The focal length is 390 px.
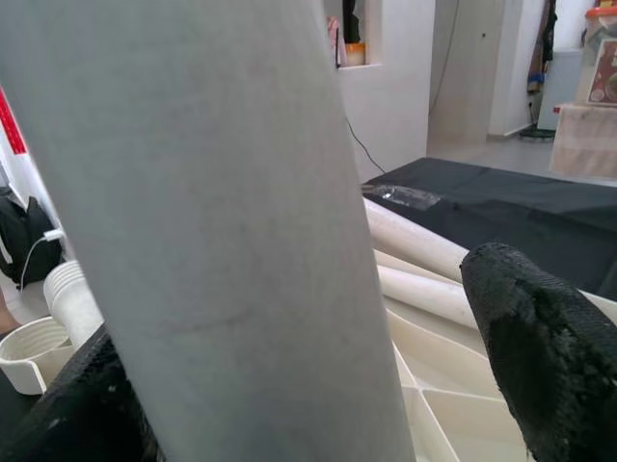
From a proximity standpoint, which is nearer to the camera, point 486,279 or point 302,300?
point 302,300

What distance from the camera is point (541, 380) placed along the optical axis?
66mm

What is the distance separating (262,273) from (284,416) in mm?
23

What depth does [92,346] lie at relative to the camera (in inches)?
2.60

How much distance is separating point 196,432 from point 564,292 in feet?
0.21

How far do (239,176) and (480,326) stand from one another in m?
0.07

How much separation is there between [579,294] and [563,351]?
0.01m

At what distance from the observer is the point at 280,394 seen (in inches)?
2.25

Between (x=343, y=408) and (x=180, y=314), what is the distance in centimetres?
2.9

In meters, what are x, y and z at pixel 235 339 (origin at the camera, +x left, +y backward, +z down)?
(0.010, -0.054, 0.016)

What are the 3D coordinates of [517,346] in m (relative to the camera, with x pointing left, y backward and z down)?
(-0.039, -0.073, 0.022)

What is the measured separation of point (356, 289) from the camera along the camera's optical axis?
0.06 metres

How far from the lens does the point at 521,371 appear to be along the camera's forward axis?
0.235 ft

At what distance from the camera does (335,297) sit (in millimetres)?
58

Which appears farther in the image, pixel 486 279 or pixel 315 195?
pixel 486 279

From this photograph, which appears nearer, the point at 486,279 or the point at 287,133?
the point at 287,133

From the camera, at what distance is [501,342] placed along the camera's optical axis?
0.08m

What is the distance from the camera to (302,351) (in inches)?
2.23

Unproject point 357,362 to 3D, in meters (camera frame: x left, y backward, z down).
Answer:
(-0.008, -0.061, 0.021)

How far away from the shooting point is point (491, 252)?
0.09 metres
